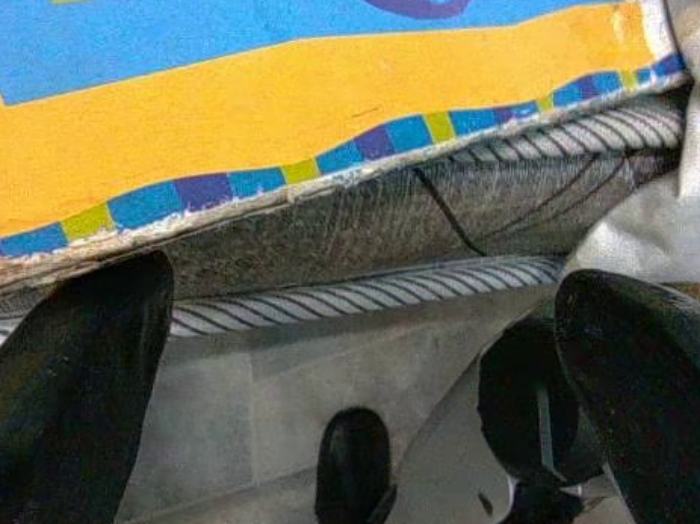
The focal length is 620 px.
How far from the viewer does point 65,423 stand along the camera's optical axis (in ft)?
0.209

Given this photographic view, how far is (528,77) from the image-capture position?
0.128 meters

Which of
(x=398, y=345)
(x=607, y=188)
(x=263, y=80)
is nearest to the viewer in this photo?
(x=263, y=80)

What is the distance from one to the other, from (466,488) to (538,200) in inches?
9.76

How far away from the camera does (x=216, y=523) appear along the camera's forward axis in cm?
58.1

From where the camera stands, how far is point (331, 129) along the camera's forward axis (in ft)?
0.318

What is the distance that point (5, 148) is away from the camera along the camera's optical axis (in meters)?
0.072

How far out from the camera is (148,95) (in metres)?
0.081

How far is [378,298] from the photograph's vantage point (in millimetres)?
185

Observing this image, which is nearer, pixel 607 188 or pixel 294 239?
pixel 294 239

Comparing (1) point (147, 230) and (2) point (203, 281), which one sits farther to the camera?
(2) point (203, 281)

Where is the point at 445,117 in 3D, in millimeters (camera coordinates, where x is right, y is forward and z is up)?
(17, 113, 27)

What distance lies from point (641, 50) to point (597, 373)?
9.3 centimetres

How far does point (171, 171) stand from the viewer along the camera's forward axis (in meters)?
0.082

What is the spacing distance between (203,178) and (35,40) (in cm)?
2.7

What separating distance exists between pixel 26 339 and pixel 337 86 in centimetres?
6.0

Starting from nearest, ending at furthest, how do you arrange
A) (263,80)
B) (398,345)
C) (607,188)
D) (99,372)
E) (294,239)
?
(99,372)
(263,80)
(294,239)
(607,188)
(398,345)

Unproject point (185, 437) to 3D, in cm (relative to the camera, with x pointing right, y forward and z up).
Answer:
(-15.5, 57.4, -16.4)

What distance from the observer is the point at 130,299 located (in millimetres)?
77

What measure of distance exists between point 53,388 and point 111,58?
0.140 ft

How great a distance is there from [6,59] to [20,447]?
0.046 metres

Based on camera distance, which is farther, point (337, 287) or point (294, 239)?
point (337, 287)

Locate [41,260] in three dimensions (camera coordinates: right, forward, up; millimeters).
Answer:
(-38, 73, 0)
